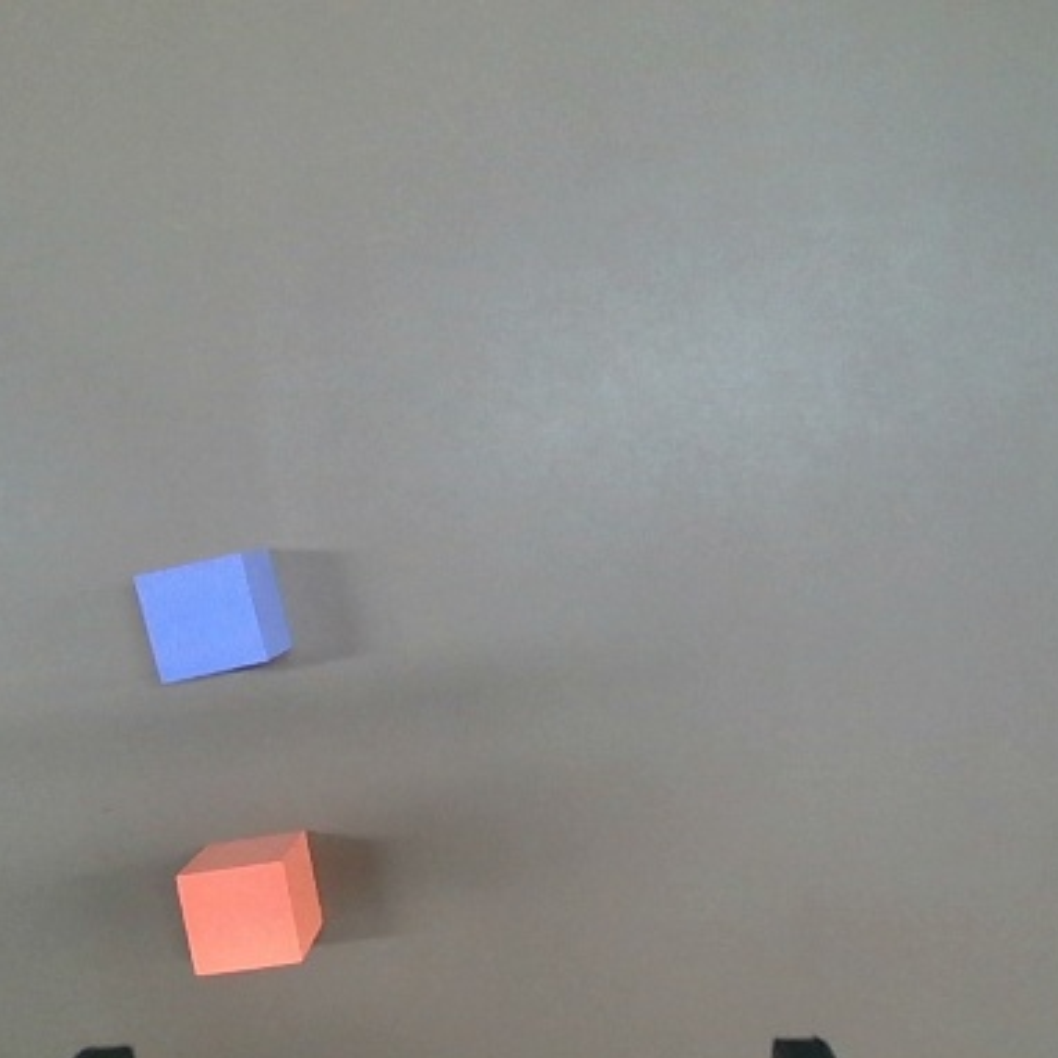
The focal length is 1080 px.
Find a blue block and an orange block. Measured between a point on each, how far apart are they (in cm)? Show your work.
Blue block: pixel (217, 616), depth ~ 57.2 cm
Orange block: pixel (253, 915), depth ~ 60.7 cm
Offset in the image plane ~ 16.8 cm
Depth offset = 60.7 - 57.2 = 3.5 cm
Distance = sqrt(offset in the image plane**2 + depth offset**2) = sqrt(16.8**2 + 3.5**2) = 17.2 cm
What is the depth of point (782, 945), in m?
0.668
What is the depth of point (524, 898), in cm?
66.7
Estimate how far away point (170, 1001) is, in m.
0.684
